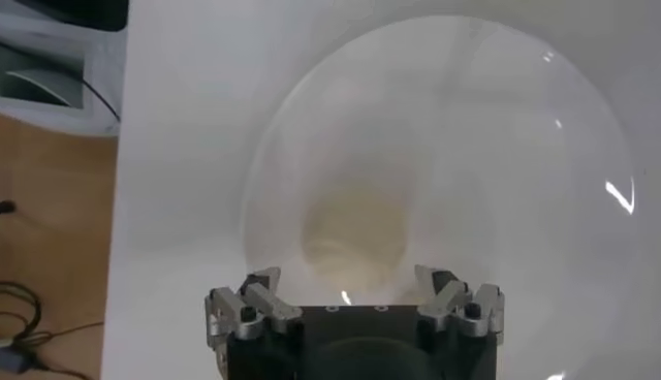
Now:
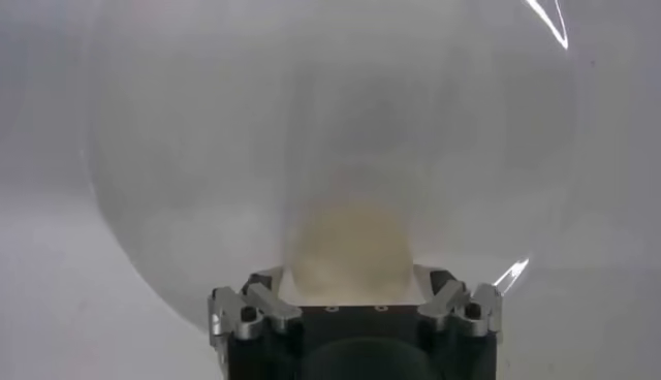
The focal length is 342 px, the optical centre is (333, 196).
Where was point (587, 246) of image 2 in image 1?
[644, 335]
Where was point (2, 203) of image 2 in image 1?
[172, 281]
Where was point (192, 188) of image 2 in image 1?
[316, 275]
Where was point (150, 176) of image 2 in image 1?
[285, 265]
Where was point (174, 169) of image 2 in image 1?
[303, 260]
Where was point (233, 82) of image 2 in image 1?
[355, 192]
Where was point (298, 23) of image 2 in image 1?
[408, 147]
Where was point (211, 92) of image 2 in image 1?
[337, 200]
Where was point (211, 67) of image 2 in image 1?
[338, 181]
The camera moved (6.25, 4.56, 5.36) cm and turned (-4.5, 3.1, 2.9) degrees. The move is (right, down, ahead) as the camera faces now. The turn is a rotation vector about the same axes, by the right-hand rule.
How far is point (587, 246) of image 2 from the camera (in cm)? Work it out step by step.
Match in image 1: (644, 335)
Lens distortion: small
With the camera's turn undone = (644, 335) rotated by (4.5, -3.1, -2.9) degrees = (610, 285)
Disparity in y = 285 - 246 = 39 px
Pixels from centre = 285 - 196 = 89 px
Depth = (focal length * move down - pixels from centre * move ahead) / disparity = (342 * 4.56 - 89 * 5.36) / 39 = (1559.52 - 477.04) / 39 = 1082.48 / 39 = 27.8 cm
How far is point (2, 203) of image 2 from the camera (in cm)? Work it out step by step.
Match in image 1: (172, 281)
Lens distortion: small
With the camera's turn undone = (172, 281) rotated by (4.5, -3.1, -2.9) degrees = (156, 263)
Disparity in x = 156 - 2 = 154 px
Pixels from centre = 156 - 333 = -177 px
Depth = (focal length * move right - pixels from centre * move ahead) / disparity = (342 * 6.25 - (-177) * 5.36) / 154 = (2137.5 - (-948.72)) / 154 = 3086.22 / 154 = 20.0 cm
